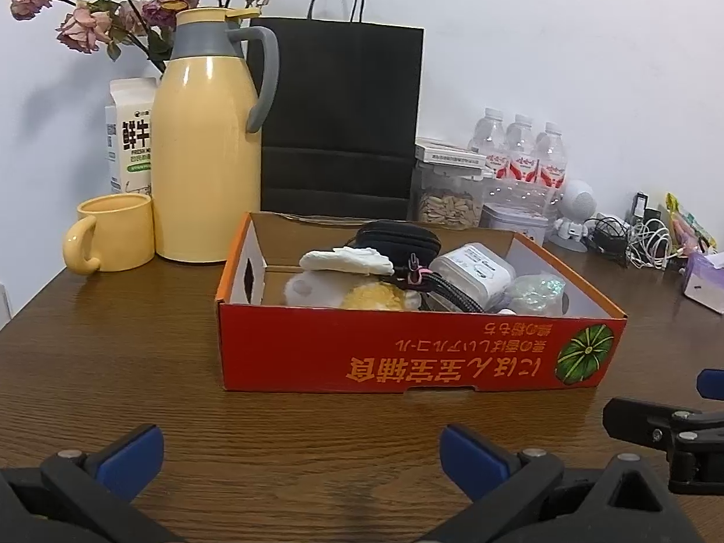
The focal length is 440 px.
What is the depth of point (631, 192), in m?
0.714
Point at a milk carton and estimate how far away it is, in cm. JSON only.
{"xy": [130, 133], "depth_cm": 51.1}
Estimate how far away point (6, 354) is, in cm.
32.6
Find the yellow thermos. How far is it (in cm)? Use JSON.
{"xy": [207, 152], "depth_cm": 45.6}
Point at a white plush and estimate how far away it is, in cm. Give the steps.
Location: (347, 262)
Edges: (302, 256), (392, 264)
Apparent size = √((392 - 302)² + (264 - 256)²) = 90 px
True size ≈ 7.2 cm
Depth = focal length · true size / apparent size = 440 · 7.2 / 90 = 35.2 cm
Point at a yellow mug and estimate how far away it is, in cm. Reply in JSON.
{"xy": [114, 234], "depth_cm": 46.7}
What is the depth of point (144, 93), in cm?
50.5
